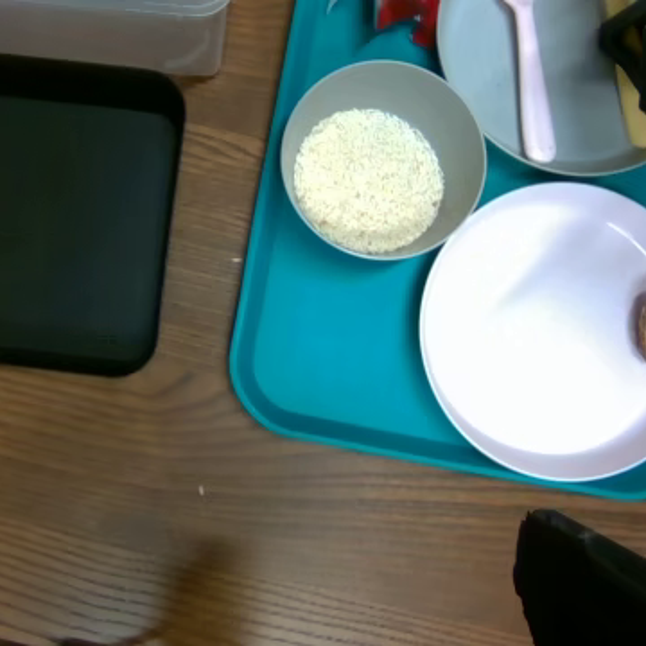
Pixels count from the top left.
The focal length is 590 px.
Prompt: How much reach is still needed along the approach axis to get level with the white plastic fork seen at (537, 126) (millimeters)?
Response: Close to 332 mm.

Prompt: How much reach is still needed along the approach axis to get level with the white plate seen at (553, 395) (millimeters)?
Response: Close to 247 mm.

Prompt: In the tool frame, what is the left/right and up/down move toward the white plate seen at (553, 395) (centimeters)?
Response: The gripper should go 20.2 cm to the right and 13.5 cm down.

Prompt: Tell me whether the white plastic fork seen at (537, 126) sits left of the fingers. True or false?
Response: false

